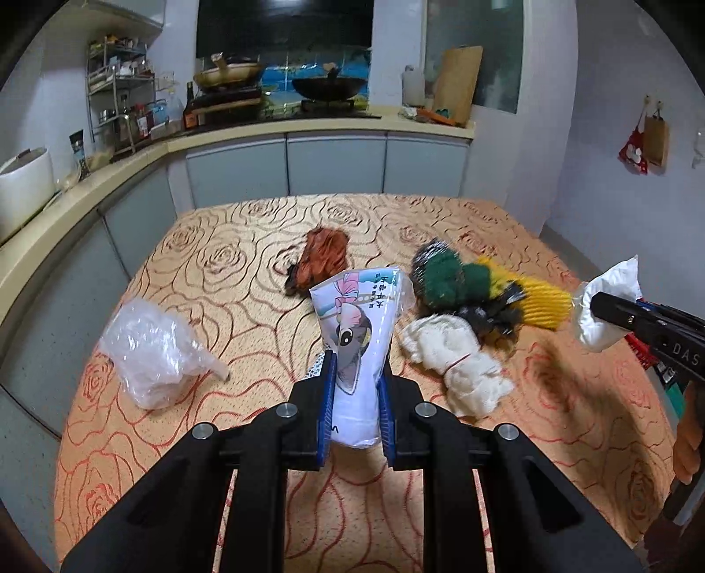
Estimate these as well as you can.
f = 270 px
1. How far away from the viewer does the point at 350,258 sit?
32.8 centimeters
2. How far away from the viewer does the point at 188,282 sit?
28.4 centimeters
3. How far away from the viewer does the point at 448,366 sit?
18.9 centimeters
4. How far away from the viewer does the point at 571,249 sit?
173.8 centimeters
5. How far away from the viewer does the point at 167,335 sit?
15.1 centimeters
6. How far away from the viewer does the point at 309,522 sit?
11.9 centimeters
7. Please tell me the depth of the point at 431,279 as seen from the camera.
23.0 centimeters
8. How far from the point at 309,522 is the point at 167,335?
15.1 centimeters
